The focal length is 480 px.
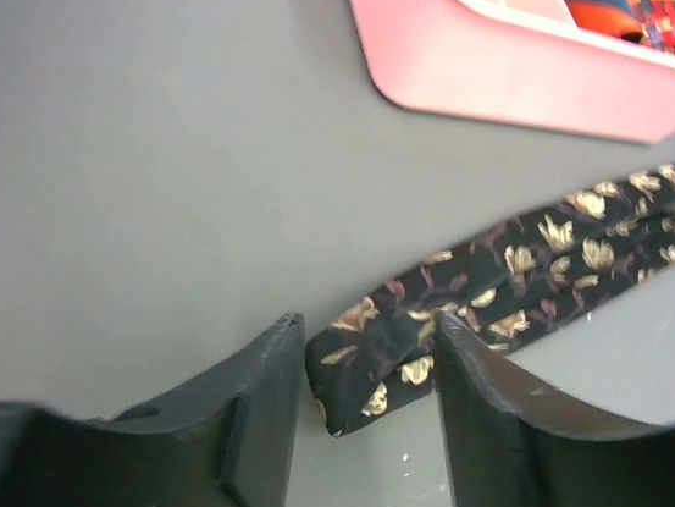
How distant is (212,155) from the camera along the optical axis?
23.1cm

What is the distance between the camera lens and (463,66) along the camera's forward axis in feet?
0.86

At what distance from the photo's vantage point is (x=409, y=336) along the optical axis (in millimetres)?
212

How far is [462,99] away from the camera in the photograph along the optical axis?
29.1cm

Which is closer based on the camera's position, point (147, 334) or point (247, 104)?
point (147, 334)

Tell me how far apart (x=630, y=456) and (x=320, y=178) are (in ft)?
0.72

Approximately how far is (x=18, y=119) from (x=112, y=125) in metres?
0.04

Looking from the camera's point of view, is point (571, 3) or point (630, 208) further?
point (630, 208)

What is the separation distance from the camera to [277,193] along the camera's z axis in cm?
23.5

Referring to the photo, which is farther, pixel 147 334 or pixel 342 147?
pixel 342 147

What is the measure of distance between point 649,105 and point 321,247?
0.897ft

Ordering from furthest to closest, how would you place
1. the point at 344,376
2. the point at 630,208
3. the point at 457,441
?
1. the point at 630,208
2. the point at 344,376
3. the point at 457,441

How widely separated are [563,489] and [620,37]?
1.084 feet

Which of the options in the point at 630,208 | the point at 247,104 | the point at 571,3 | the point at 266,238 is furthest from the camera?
the point at 630,208

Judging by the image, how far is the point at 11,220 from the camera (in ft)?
0.61

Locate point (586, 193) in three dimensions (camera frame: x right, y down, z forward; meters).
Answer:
(0.175, -0.042, 0.325)

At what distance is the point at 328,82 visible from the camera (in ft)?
0.92

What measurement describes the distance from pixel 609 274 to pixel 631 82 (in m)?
0.13

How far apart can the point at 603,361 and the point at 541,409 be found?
0.24 metres

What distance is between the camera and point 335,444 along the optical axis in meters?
0.19

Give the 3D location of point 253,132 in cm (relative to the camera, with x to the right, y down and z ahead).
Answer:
(-4.2, -6.1, 24.5)

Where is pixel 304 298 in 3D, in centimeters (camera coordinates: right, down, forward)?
(-1.5, 2.0, 21.7)

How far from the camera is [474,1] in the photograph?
0.22 meters
